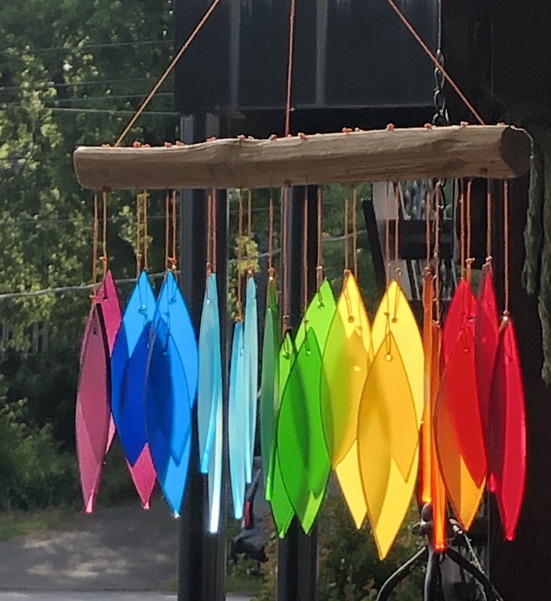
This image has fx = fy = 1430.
Please tell me the depth of the brown cord @ (505, 243) as seen from the camera. I need it in centimeters.
83.6 centimetres

How far does the pink glass leaf @ (486, 351) lie from the point of view of this shot, in centimeters?
75.8 centimetres

Under 50 centimetres from the camera, the leaf-shaped glass piece @ (428, 390)? True or false?
false

